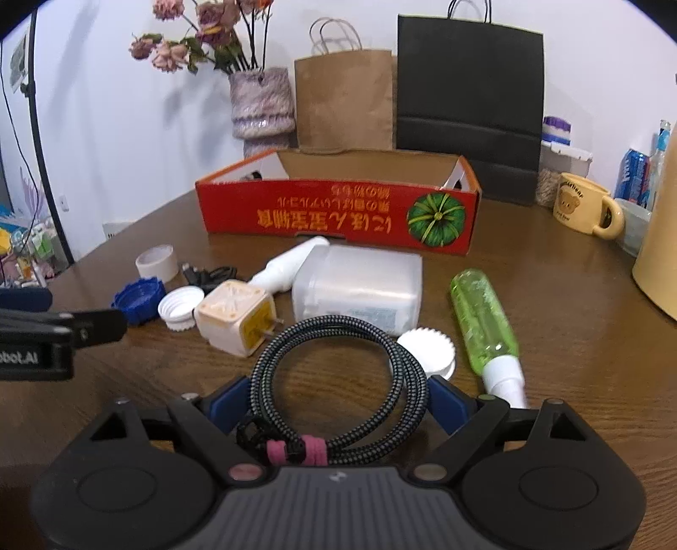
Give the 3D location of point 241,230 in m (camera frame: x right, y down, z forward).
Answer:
(-0.121, -0.092, 0.366)

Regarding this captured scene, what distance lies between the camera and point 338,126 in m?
0.532

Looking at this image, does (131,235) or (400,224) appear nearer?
(400,224)

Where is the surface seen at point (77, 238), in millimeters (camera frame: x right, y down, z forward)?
(-1332, -340, 1149)

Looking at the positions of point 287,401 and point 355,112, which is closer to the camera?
point 287,401

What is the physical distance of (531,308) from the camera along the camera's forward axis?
0.774 ft

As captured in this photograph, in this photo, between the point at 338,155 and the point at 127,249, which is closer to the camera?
the point at 127,249

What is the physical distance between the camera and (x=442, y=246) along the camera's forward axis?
12.11 inches

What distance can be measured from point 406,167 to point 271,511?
0.514 meters

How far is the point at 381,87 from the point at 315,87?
0.135 meters

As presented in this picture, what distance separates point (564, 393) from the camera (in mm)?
163

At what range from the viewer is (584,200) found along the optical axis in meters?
0.352

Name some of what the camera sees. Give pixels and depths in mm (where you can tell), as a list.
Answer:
- clear plastic container (360, 292)
- green spray bottle (485, 324): 182 mm
- plug adapter (235, 317): 187 mm
- coiled braided cable (339, 372)

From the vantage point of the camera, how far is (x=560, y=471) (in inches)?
1.83

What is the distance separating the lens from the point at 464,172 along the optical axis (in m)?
0.361

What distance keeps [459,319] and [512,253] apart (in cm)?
17.2

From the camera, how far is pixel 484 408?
0.269ft

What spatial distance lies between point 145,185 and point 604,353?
1166 mm
